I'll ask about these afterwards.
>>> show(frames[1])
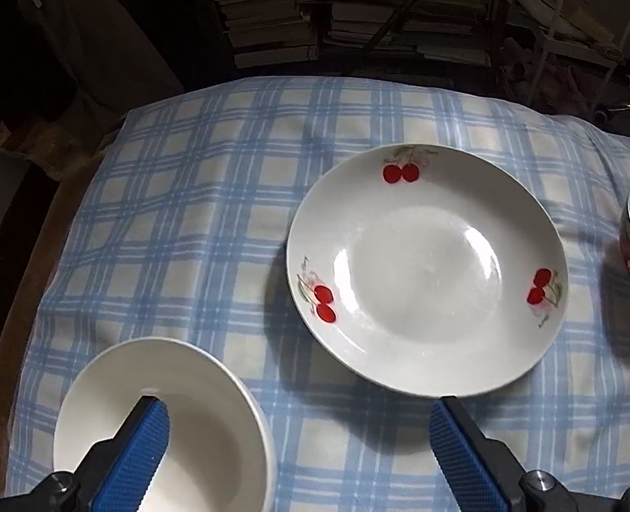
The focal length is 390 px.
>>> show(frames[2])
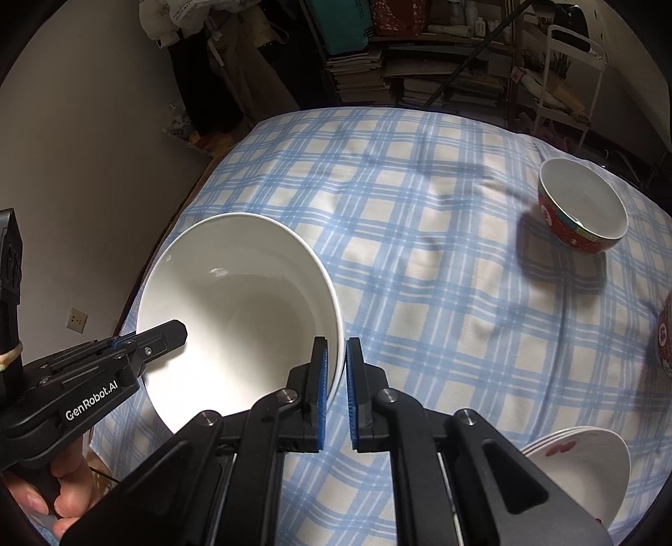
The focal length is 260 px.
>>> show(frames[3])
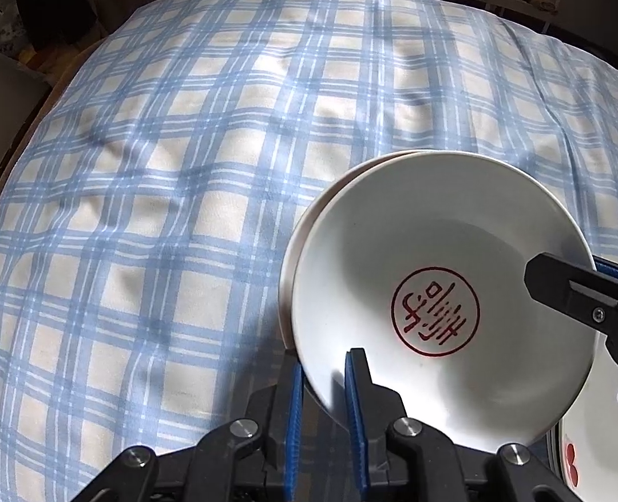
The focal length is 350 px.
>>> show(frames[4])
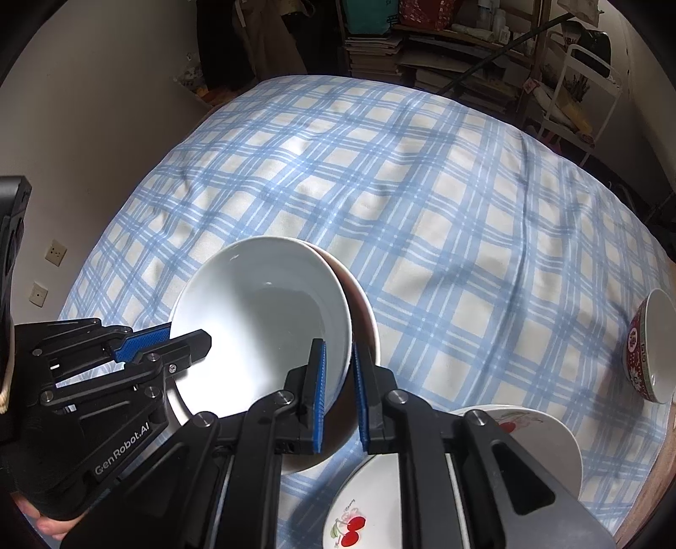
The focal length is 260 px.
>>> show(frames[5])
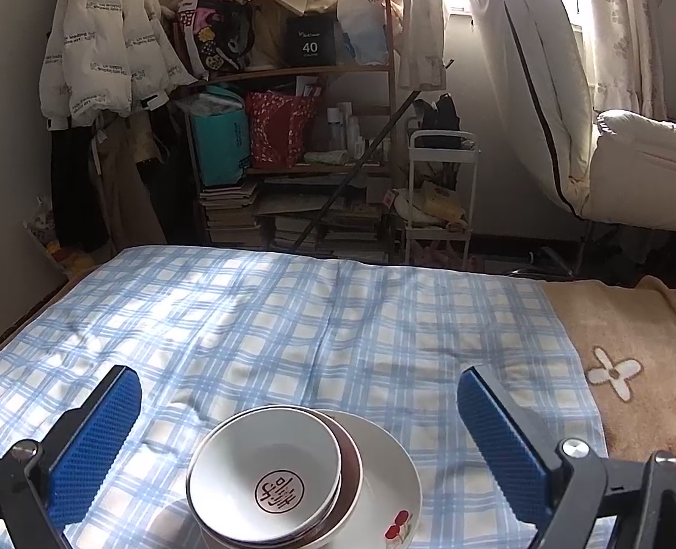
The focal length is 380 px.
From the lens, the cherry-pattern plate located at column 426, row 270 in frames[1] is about 0.259 m away.
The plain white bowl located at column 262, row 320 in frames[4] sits 0.164 m from the camera.
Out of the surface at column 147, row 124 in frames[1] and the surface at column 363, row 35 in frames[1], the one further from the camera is the surface at column 363, row 35 in frames[1].
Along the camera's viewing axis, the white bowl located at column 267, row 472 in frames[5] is 0.277 m out.
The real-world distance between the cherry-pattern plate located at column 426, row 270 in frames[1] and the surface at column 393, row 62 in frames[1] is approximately 0.831 m.
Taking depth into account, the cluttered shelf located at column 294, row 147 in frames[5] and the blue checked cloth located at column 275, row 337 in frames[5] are 0.835 m apart.
